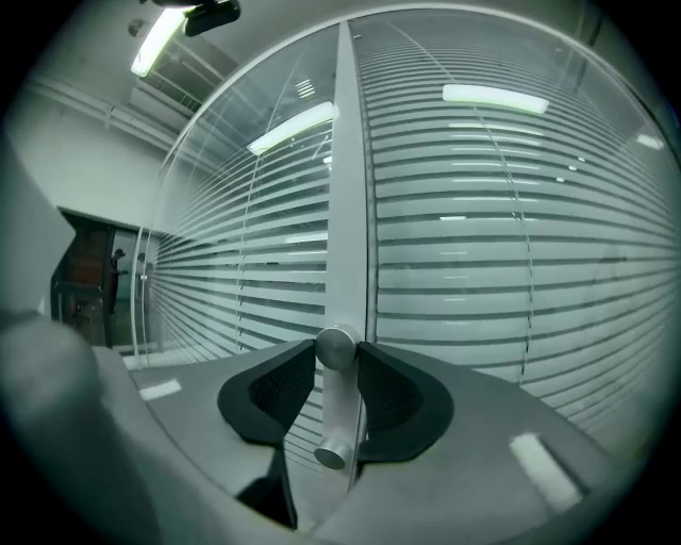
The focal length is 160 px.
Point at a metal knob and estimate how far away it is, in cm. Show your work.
Pixel: (337, 347)
Edges: (319, 332), (352, 365)
Size in pixels = sqrt((352 - 319)^2 + (365 - 332)^2) = 47 px
Physical size: about 2.6 cm
Distance from the camera = focal length * physical size / size in pixels = 160 * 2.6 / 47 = 8.9 cm
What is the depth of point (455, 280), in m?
0.105
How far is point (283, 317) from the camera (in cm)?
17.4
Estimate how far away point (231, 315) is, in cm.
21.2
